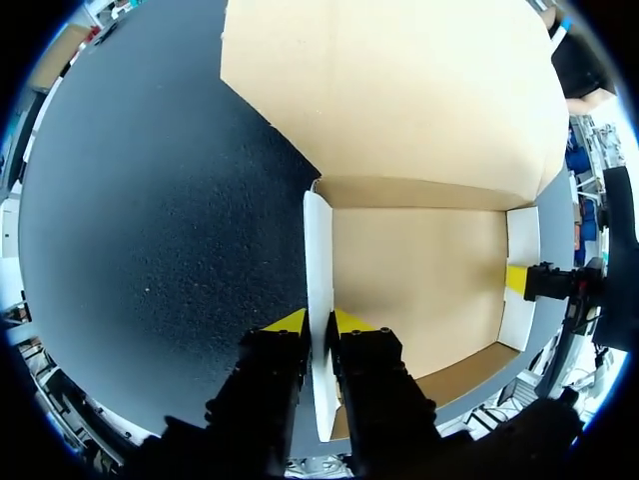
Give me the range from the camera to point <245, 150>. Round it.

11 cm

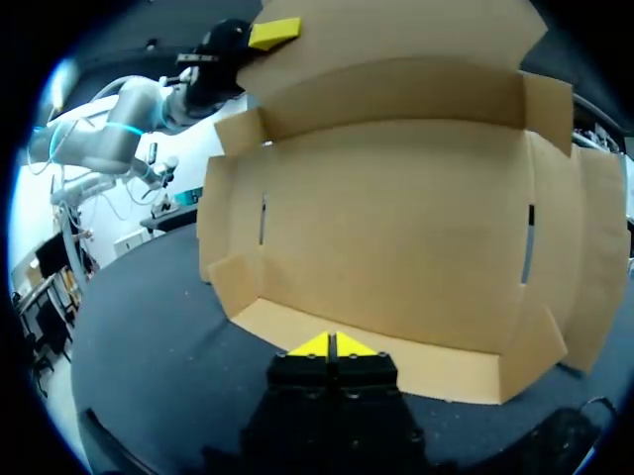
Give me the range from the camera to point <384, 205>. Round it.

12 cm

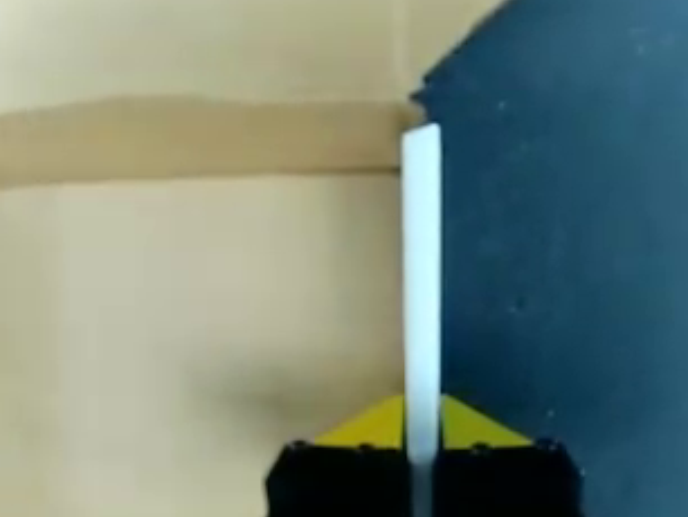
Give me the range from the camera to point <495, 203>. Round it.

11 cm

